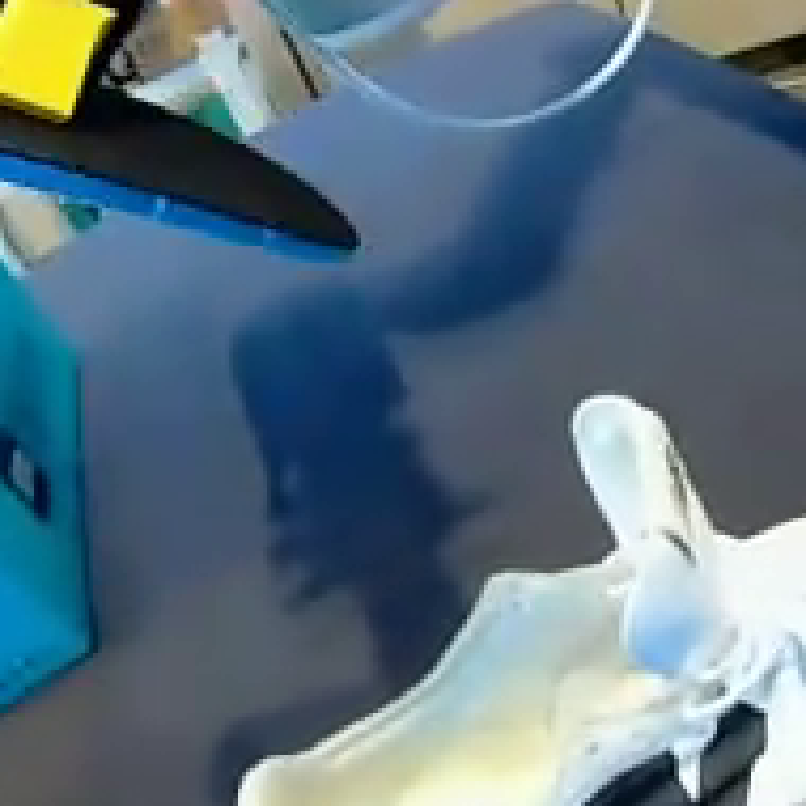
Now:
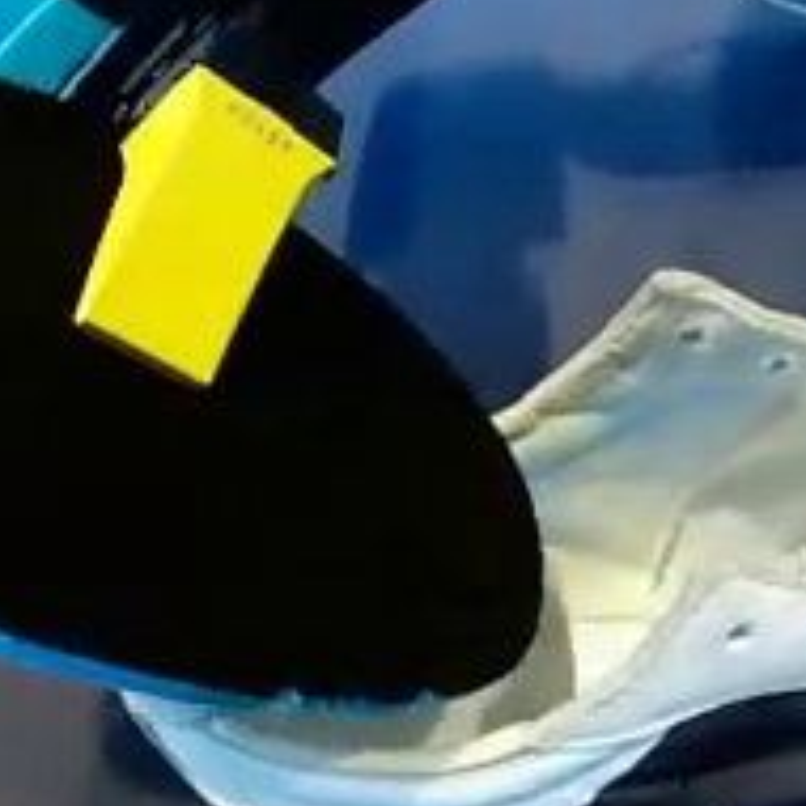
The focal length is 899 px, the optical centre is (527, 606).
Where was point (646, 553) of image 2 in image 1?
[537, 715]
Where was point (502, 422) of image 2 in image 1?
[434, 677]
